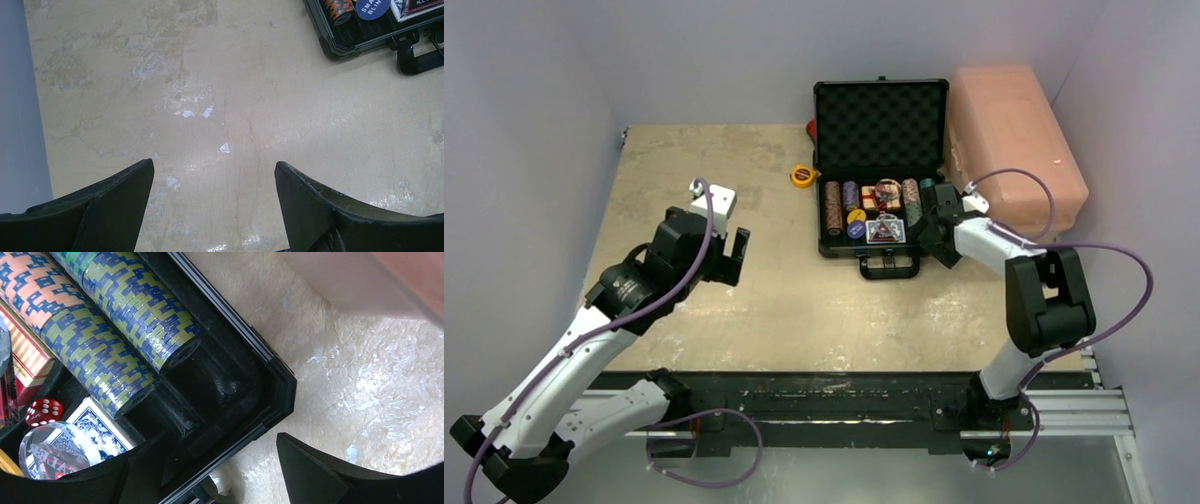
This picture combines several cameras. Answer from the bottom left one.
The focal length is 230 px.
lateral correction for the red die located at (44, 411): left
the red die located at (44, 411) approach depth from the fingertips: 2.9 cm
